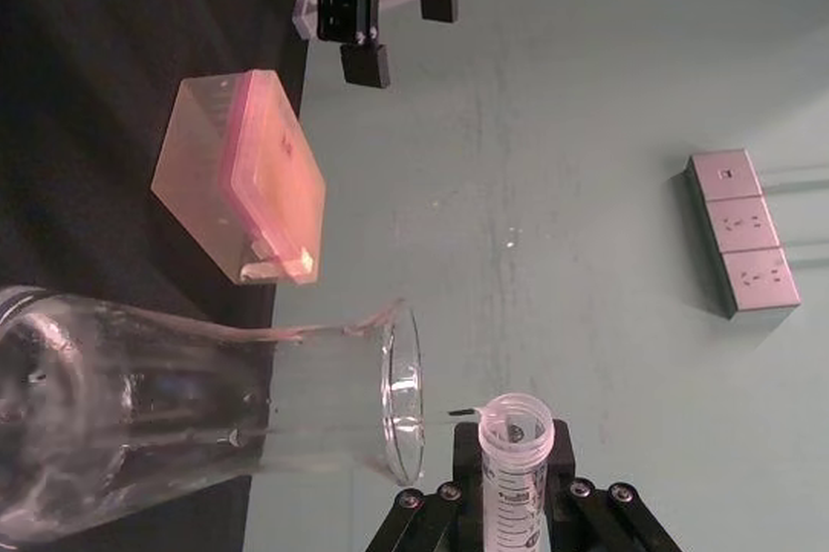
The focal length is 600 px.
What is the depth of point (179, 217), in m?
0.329
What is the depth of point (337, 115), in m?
1.001
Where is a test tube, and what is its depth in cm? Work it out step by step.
Location: (514, 419)
Edges: (484, 477), (545, 477)
Apparent size = 545 - 484 = 61 px
Real size ≈ 1.5 cm
Depth = focal length · real size / apparent size = 600 · 1.5 / 61 = 14.8 cm
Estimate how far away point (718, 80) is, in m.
1.004
